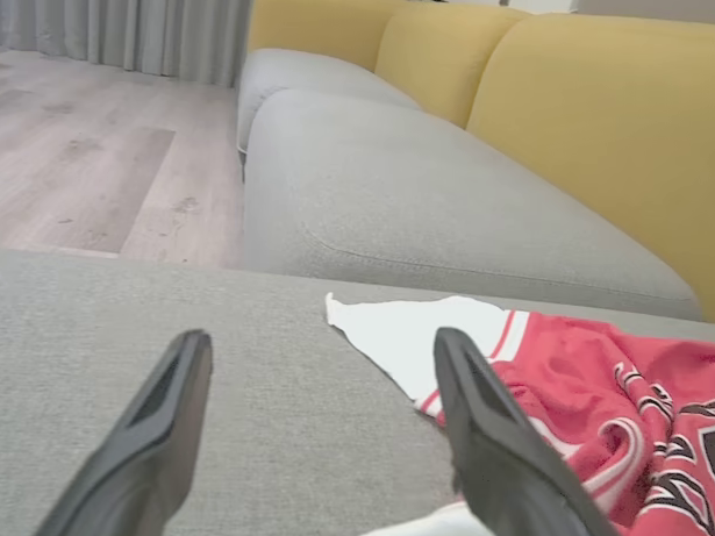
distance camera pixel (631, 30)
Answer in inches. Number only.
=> 44.6
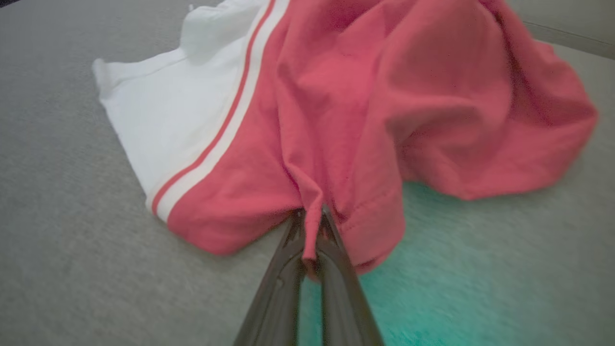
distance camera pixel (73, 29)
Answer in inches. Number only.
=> 9.1
